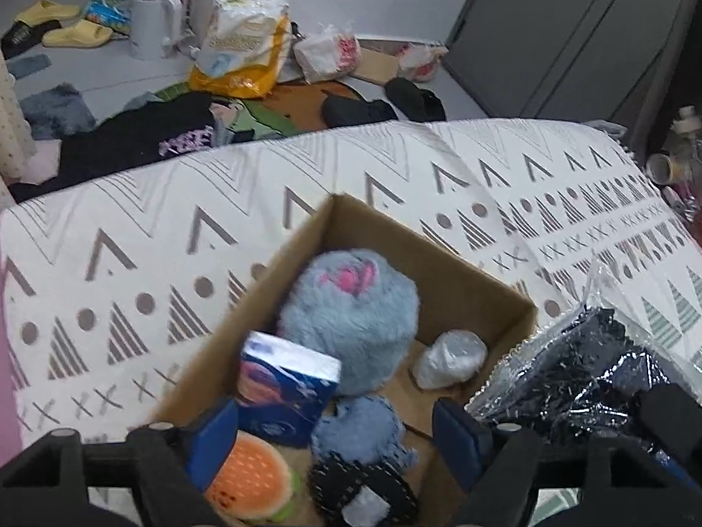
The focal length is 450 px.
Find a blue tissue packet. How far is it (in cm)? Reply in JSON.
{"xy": [286, 385], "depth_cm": 22.6}
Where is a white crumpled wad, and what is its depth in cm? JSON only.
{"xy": [450, 358], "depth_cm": 28.3}
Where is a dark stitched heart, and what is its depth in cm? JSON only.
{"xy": [365, 485], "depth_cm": 24.7}
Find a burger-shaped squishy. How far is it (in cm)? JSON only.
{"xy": [253, 479], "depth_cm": 22.7}
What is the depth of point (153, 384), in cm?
27.7
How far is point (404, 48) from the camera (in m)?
1.372
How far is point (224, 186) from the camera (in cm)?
36.6
